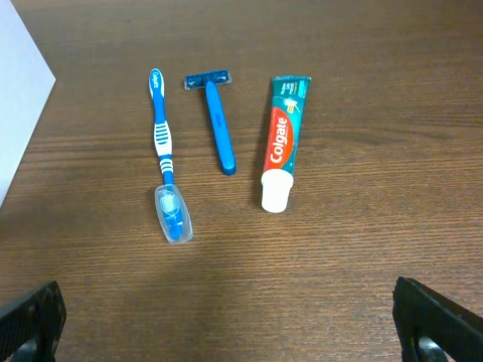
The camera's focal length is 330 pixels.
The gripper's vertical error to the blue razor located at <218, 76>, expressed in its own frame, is 0.03 m up.
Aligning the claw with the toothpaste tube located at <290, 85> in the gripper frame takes 0.06 m right and 0.03 m up.
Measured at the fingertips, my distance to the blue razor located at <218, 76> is 0.25 m.
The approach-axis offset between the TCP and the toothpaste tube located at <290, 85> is 0.22 m.
